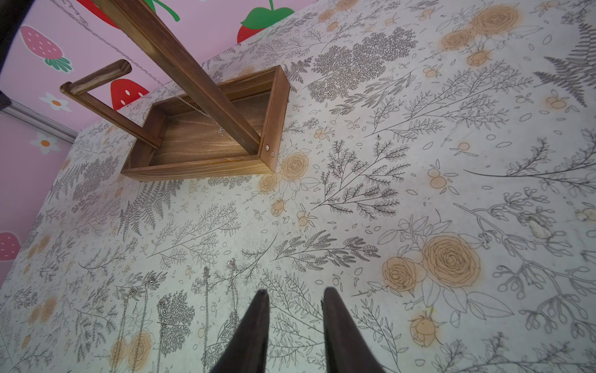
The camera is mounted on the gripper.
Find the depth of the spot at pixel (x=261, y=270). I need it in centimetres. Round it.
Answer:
22 centimetres
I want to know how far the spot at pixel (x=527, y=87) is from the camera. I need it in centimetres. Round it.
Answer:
20 centimetres
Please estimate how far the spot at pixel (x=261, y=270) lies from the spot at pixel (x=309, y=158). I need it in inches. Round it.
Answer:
5 inches
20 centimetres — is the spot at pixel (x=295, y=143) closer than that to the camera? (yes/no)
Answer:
no
